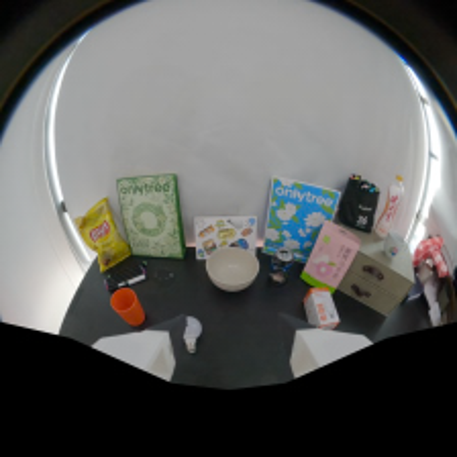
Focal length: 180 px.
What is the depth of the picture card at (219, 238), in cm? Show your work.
Real size ≈ 21.0 cm
Opposite edges: (194, 238), (256, 238)
Apparent size = 256 − 194 = 62 px
Distance = focal length × real size ÷ apparent size = 180 × 21.0 ÷ 62 = 61.0 cm
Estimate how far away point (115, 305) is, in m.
0.347
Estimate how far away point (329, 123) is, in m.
0.406
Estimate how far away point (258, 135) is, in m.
0.437
